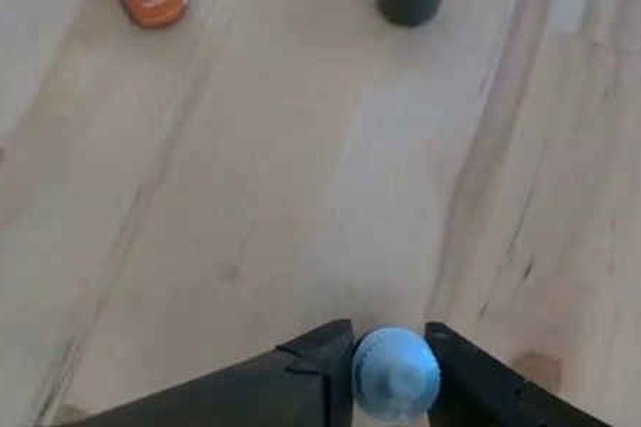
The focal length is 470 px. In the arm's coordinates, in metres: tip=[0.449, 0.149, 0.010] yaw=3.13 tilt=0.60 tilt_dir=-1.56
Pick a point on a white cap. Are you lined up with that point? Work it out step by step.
White cap: pixel (393, 371)
Going straight down, the gripper lands at: (393, 341)
Offset right in the image ≈ -0.002 m
Offset up in the image ≈ -0.007 m
Image right, in the arm's axes = (cos(yaw), sin(yaw)) = (cos(3.13), sin(3.13)) = (-1.000, 0.012)
Image up, in the arm's axes = (-sin(yaw), cos(yaw)) = (-0.012, -1.000)
Move = offset right × image right + offset up × image up = -0.002 × (-1.000, 0.012) + (-0.007) × (-0.012, -1.000) = (0.002, 0.007) m
Goal = tip + move = (0.449, 0.149) + (0.002, 0.007) = (0.451, 0.156) m
Distance to move = √(0.002² + 0.007²) = 0.007 m
Lined up (within 0.02 m)? 0.007 < 0.02, so yes
